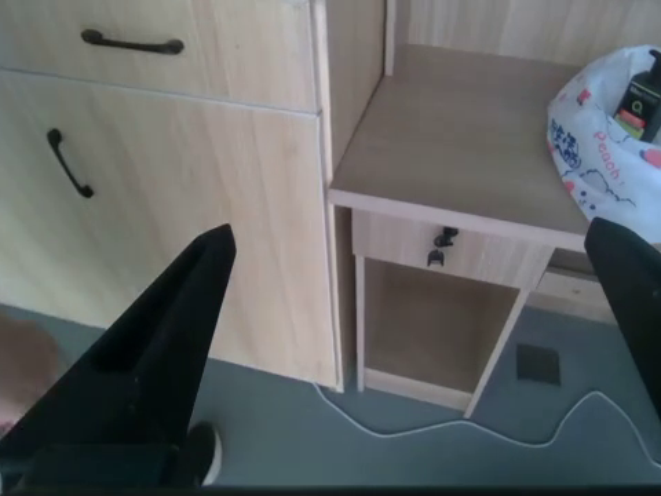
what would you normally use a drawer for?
storing small items
Depth ordering question: pixel (53, 99) in front of pixel (602, 345) relative to the camera? (Y/N)
Y
What's the camera's distance to pixel (481, 25)?
I'd estimate 29.4 inches.
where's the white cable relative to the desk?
It runs along the floor in front of the desk.
Find the difference in distance from the camera, pixel (15, 186) versus the bag located at (642, 145).
Roughly 11.0 inches farther from the camera.
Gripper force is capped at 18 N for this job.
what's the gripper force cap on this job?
The gripper force cap is 18 N.
Of the two, pixel (198, 205) and pixel (540, 243), which one is farther back?
Pixel (198, 205) is more distant.
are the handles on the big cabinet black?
Yes, the cabinet handles are black.
